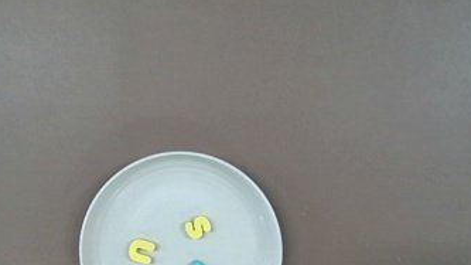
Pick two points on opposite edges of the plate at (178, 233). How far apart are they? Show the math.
True span ≈ 19.9 cm
Edges: (79, 251), (282, 251)
Span in pixels = 282 - 79 = 203 px
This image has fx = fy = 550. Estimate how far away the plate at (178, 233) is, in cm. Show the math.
Depth = focal length · true span / span in pixels = 550 · 19.9 / 203 = 53.9 cm
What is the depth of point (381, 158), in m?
0.54
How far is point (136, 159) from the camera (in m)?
0.55
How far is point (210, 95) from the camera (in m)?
0.54
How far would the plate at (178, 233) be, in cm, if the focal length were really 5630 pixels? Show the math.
Depth = focal length · true span / span in pixels = 5630 · 19.9 / 203 = 551.9 cm
